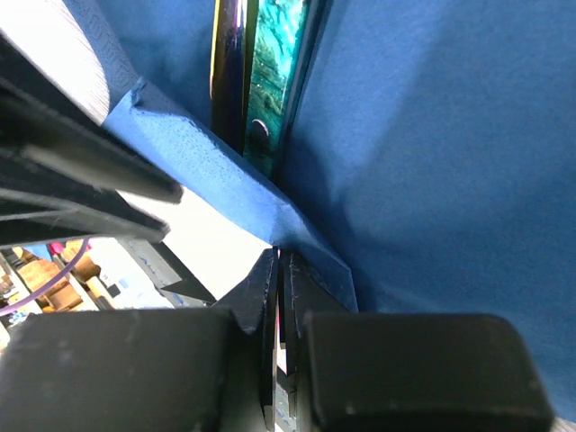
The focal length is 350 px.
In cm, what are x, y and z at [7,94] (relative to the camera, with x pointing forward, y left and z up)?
(11.8, 9.6, 4.1)

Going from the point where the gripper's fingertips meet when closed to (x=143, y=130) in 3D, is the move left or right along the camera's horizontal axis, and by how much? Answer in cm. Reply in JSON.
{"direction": "left", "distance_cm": 4.8}

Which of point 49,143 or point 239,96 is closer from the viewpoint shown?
point 239,96

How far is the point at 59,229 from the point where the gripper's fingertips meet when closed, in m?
0.098

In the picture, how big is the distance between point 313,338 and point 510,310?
0.255 feet

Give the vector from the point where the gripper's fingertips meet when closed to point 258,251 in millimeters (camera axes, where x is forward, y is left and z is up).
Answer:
(26, 12, 0)

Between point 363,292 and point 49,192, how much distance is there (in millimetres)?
118

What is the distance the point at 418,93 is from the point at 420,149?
1.3 cm

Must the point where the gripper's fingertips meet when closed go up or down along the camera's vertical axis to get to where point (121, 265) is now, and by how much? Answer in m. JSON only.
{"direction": "down", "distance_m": 0.063}

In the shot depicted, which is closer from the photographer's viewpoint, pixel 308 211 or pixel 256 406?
pixel 256 406

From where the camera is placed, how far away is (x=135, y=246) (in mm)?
392

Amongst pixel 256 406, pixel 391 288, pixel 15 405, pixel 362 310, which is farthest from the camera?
pixel 362 310

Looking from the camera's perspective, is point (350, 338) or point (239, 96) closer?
point (350, 338)

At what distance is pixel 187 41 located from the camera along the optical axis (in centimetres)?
12.0

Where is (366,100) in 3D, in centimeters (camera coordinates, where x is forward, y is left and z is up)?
(8.4, -1.8, 2.7)

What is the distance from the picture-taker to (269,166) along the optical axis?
0.117 m

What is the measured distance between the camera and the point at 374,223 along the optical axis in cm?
10.5

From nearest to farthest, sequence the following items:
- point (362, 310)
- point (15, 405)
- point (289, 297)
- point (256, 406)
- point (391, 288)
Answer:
point (15, 405) → point (256, 406) → point (289, 297) → point (391, 288) → point (362, 310)

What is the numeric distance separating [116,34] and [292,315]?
143 millimetres

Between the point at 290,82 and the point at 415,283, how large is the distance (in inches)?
2.71

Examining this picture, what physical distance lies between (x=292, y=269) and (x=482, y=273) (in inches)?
2.17

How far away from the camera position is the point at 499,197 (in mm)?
74

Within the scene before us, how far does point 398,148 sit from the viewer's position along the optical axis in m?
0.085

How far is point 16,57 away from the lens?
122mm

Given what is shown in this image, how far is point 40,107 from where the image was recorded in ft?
0.409

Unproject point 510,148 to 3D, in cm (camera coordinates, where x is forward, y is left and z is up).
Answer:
(6.8, -4.3, 1.3)

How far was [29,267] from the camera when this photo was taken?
3.240 m
